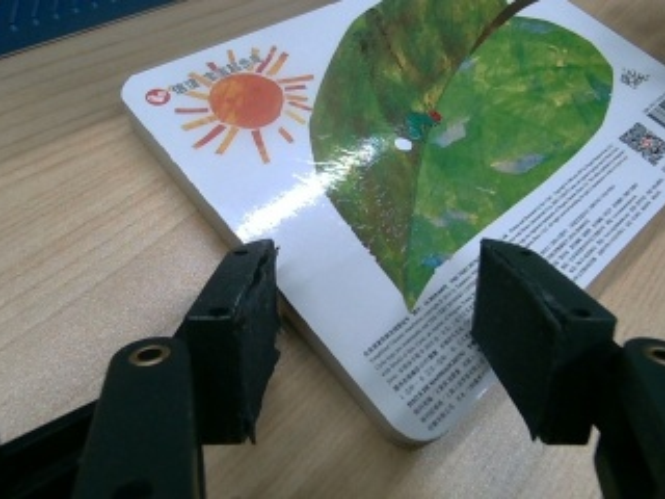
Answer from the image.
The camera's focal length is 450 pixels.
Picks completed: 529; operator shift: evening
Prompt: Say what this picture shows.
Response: A black two-fingered gripper is positioned over the near corner of an illustrated book on a wooden surface.

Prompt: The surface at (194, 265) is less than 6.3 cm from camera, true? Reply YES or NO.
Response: NO

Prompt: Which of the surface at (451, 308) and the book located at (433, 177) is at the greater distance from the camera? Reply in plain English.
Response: The book located at (433, 177), it's more distant.

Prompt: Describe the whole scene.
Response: A thick book with rounded corners lies on a light wood-grain surface, its cover showing a large green leaf and an orange sun on white. Two black gripper fingers reach in from the bottom of the view, one on each side. A bit of something dark blue shows in the top left corner.

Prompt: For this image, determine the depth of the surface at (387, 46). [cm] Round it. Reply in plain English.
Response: 16 cm or so.

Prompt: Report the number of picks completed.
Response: 529 picks

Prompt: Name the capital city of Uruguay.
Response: Montevideo

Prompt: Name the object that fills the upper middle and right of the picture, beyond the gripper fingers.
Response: A thick-paged book

